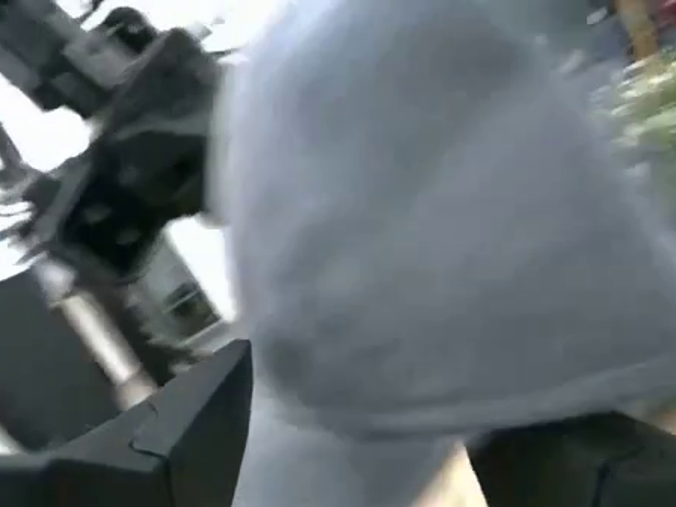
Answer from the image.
If I want the fingers aimed exactly at the cloth @ [476, 299], how do I shift them without going forward in inches? A rough figure will do. Digits only. Count left and down as positive. -> (-1, -1)
In the robot's wrist image, does the tool tip move up or down to aim at the brim @ [332, 485]? -> down
